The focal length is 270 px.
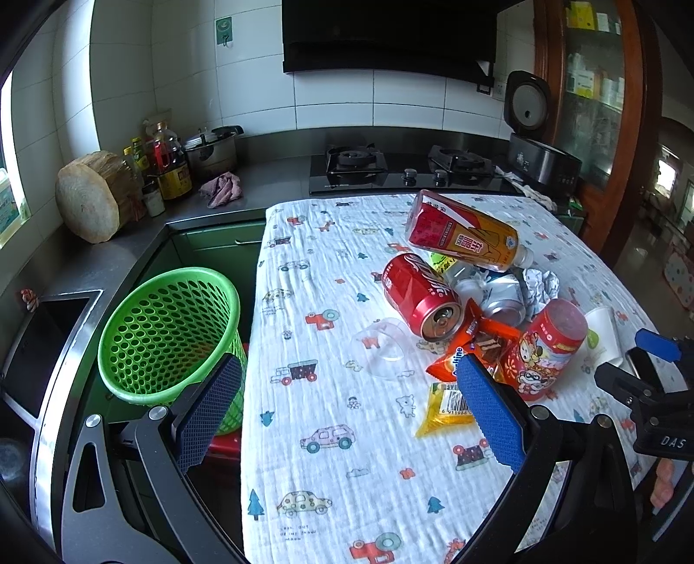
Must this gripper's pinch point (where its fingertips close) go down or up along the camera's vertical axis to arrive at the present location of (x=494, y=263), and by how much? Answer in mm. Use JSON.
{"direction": "up", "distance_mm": 56}

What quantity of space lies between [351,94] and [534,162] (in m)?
0.779

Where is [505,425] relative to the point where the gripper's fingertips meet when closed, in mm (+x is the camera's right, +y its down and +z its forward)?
(50, 11, -66)

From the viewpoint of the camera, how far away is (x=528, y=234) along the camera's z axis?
0.524m

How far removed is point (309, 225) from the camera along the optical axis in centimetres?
55.0

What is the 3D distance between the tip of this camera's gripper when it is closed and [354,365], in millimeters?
184

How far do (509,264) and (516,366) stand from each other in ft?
0.426

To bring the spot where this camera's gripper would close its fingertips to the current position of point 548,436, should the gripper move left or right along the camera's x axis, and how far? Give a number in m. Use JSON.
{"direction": "right", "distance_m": 0.058}

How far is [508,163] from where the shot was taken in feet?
3.013

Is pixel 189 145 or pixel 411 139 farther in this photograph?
pixel 411 139

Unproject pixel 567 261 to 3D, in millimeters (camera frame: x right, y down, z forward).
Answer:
(483, -41, 447)

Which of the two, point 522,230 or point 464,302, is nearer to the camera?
point 464,302

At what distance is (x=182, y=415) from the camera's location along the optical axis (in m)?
0.064

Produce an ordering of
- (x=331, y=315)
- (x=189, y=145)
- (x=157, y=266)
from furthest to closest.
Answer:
(x=189, y=145) > (x=157, y=266) > (x=331, y=315)

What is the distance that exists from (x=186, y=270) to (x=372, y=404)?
1.277ft

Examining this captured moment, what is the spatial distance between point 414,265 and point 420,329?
80 millimetres

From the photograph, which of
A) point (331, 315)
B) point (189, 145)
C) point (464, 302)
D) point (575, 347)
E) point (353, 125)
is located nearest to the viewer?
point (575, 347)

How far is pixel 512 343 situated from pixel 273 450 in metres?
0.288

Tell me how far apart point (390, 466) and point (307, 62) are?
1.161m

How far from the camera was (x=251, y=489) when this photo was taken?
0.187m

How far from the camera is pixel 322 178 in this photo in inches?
31.45

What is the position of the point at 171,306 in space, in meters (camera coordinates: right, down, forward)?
(-0.350, 0.052, 0.441)

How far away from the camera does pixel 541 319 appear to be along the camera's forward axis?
0.683 feet

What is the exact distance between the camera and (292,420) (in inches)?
9.82

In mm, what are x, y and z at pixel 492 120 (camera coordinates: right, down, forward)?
(702, -783, 1007)

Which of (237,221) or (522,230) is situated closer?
(522,230)

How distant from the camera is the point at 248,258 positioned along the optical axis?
761 mm
